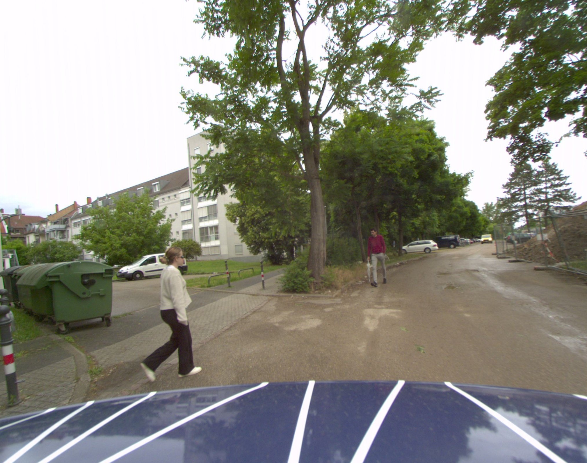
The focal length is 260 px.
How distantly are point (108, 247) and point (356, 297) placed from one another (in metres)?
26.1

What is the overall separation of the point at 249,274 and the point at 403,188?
10893mm

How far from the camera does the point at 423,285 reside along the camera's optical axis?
28.7 ft

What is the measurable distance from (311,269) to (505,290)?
568cm

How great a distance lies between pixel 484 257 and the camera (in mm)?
16588

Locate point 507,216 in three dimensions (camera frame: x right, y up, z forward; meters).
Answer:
(49.94, 3.38, 58.57)

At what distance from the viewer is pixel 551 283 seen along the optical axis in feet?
24.2

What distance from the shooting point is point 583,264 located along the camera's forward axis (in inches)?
334

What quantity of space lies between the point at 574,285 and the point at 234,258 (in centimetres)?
3644

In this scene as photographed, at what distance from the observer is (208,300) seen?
9.10 meters

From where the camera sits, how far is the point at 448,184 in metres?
19.0

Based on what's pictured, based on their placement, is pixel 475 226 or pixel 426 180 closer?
pixel 426 180

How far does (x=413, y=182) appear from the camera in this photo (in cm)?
1745

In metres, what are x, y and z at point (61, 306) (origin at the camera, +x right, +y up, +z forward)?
(-4.51, -1.48, 5.44)

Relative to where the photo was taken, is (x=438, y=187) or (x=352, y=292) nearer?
(x=352, y=292)

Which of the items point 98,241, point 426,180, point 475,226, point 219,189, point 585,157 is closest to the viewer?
point 219,189

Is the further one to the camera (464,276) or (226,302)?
(464,276)

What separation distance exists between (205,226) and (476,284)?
38.5 metres

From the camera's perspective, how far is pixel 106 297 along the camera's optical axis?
5891mm

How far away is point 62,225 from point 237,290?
265ft

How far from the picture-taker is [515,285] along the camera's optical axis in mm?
7605

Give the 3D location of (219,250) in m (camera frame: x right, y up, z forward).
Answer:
(-10.74, -2.89, 39.81)

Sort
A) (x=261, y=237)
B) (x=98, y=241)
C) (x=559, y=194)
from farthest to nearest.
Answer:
(x=559, y=194) → (x=98, y=241) → (x=261, y=237)
